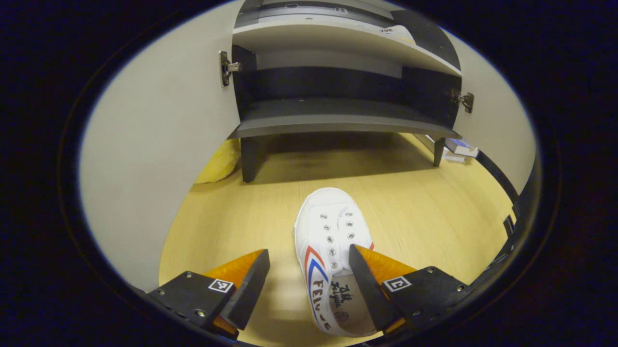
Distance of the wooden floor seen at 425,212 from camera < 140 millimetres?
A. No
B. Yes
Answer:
A. No
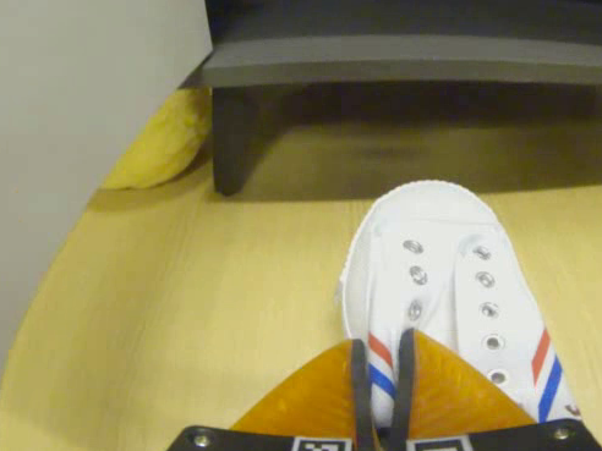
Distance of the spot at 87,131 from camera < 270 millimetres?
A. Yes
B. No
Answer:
A. Yes
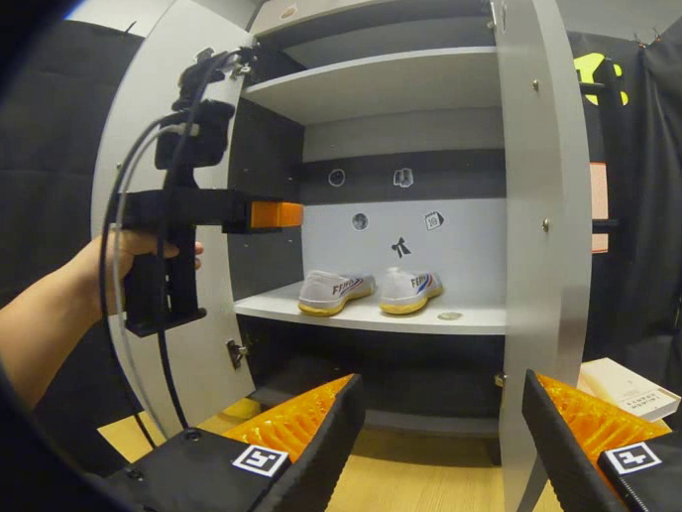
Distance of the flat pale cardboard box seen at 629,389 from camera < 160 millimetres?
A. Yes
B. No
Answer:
B. No
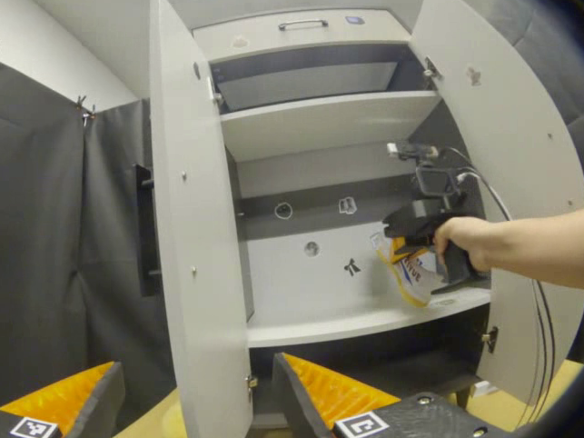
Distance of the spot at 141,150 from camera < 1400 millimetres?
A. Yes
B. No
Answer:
A. Yes
